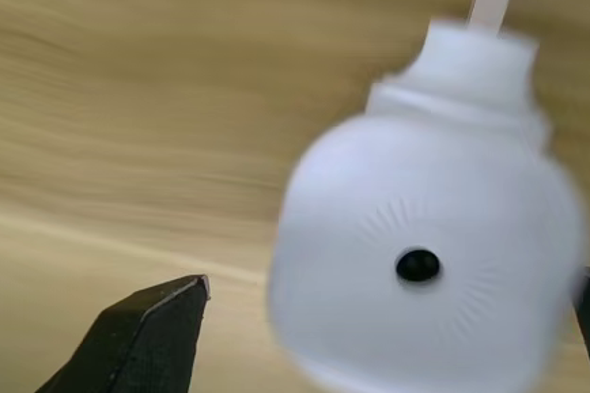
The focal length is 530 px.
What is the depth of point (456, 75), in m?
0.099
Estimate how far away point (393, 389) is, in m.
0.089
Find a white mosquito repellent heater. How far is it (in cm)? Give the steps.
Pixel: (430, 261)
Edges: (327, 132), (588, 236)
Apparent size = sqrt((588 - 327)^2 + (236 - 132)^2) = 281 px
Physical size ≈ 5.1 cm
Depth = focal length * physical size / apparent size = 530 * 5.1 / 281 = 9.6 cm
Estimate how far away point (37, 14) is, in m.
0.134
